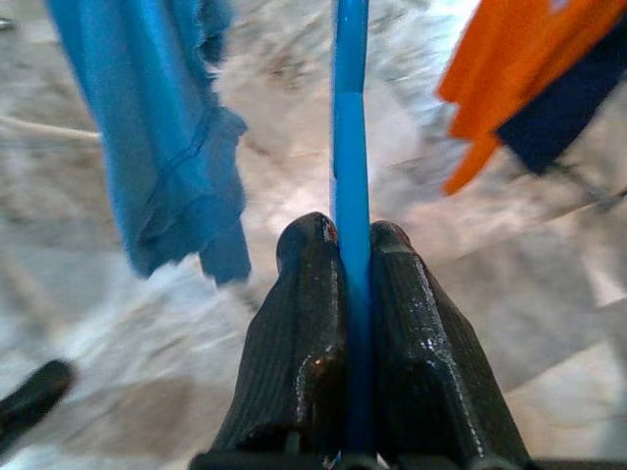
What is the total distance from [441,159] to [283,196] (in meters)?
0.435

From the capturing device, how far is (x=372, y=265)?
2.96 inches

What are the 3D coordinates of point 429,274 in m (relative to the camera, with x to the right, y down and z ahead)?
(0.021, 0.008, 0.073)

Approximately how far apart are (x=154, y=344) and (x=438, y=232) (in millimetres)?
634

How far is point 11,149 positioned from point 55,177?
117mm

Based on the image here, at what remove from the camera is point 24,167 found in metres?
0.832

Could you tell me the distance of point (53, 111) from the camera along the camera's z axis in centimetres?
89.0

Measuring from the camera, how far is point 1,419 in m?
0.559

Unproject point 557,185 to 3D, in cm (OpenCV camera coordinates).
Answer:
(64.8, -12.3, 104.5)

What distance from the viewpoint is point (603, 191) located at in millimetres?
1046

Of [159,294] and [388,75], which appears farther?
[388,75]

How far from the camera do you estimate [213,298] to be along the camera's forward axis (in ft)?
2.429

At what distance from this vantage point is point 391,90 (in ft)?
3.690

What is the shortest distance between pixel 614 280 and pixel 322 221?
109.6 cm

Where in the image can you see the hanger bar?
(350,176)

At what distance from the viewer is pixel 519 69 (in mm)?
546

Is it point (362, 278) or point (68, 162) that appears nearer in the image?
point (362, 278)
